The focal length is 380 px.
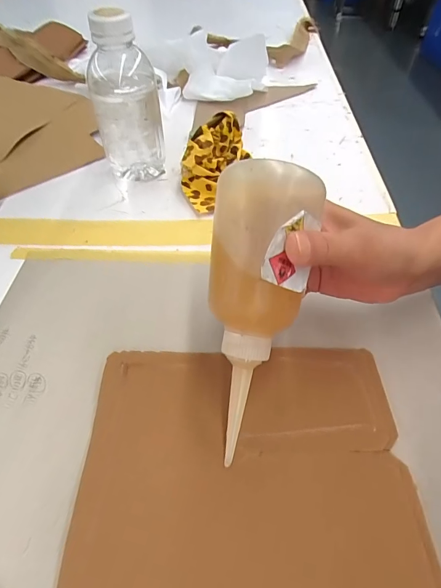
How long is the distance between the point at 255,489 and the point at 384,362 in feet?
0.432

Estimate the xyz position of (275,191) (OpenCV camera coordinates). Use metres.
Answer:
(0.030, -0.056, 0.208)

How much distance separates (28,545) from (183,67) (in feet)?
2.144

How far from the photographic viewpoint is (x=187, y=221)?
0.396 meters

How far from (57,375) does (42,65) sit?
0.596 m

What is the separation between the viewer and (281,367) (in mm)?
275

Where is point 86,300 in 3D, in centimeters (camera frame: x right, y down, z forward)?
(-11.5, 0.5, 32.3)

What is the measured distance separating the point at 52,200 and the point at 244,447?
13.11 inches

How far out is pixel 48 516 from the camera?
8.39 inches

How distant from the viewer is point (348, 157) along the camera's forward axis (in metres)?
0.475

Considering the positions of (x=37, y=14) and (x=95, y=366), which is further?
(x=37, y=14)

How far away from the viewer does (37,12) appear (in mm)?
1288

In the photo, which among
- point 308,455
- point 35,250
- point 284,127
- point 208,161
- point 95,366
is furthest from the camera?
point 284,127

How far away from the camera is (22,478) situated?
23.1cm

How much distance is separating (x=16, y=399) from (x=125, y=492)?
108mm

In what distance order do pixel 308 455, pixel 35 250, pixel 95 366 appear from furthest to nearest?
pixel 35 250
pixel 95 366
pixel 308 455

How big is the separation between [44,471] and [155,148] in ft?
1.099

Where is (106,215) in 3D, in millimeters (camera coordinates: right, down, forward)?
(-125, -86, 411)

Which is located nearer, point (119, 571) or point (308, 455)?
point (119, 571)

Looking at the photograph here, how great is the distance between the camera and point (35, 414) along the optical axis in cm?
25.9

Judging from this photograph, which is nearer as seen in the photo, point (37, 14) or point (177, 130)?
point (177, 130)

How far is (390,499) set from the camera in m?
0.222

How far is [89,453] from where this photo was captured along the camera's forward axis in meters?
0.232
